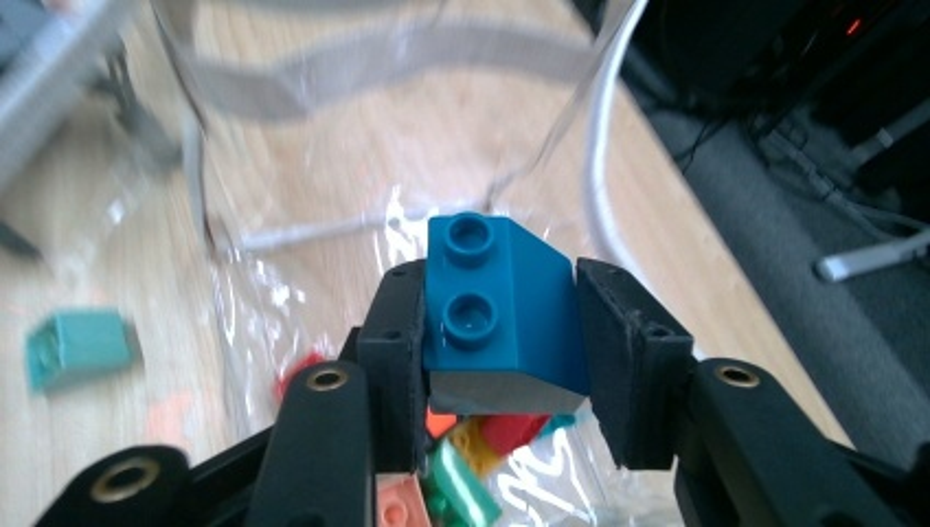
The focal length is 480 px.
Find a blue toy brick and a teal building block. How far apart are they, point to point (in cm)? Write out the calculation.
Blue toy brick: pixel (505, 363), depth ~ 7.2 cm
Teal building block: pixel (80, 343), depth ~ 23.3 cm
Offset in the image plane ~ 19.7 cm
Depth offset = 23.3 - 7.2 = 16.1 cm
Distance = sqrt(offset in the image plane**2 + depth offset**2) = sqrt(19.7**2 + 16.1**2) = 25.4 cm
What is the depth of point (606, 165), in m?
0.432
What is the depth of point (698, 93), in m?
1.534
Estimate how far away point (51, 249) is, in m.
0.273
